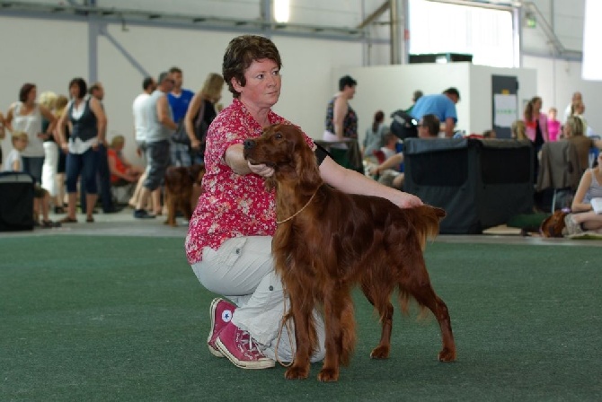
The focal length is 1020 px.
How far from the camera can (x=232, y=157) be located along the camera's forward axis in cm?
317

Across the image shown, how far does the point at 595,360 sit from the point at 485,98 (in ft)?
48.3

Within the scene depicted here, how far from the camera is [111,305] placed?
16.2 ft

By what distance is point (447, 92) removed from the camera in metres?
12.4

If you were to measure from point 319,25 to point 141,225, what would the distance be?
896 centimetres

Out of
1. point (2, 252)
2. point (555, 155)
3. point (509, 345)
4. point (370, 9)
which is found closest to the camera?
point (509, 345)

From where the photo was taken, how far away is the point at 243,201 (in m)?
3.41

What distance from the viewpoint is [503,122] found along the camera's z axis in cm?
1822

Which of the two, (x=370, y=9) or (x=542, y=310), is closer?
(x=542, y=310)

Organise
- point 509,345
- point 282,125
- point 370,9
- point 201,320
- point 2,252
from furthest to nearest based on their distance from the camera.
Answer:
point 370,9 → point 2,252 → point 201,320 → point 509,345 → point 282,125

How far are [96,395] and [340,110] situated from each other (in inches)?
324

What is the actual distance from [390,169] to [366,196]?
732cm

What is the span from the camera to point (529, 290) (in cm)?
512

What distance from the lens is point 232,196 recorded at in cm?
339

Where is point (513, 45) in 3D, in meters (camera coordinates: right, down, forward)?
(4.64, -3.41, 22.31)

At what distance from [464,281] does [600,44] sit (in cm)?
266

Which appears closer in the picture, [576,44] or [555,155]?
[555,155]

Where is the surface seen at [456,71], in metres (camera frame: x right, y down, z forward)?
(2.67, -2.23, 17.52)

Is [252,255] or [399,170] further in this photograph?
[399,170]

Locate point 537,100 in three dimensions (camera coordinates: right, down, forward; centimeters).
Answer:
(300, -128, 1293)

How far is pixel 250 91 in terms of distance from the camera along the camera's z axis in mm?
3395

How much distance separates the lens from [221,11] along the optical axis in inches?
669

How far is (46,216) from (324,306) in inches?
317
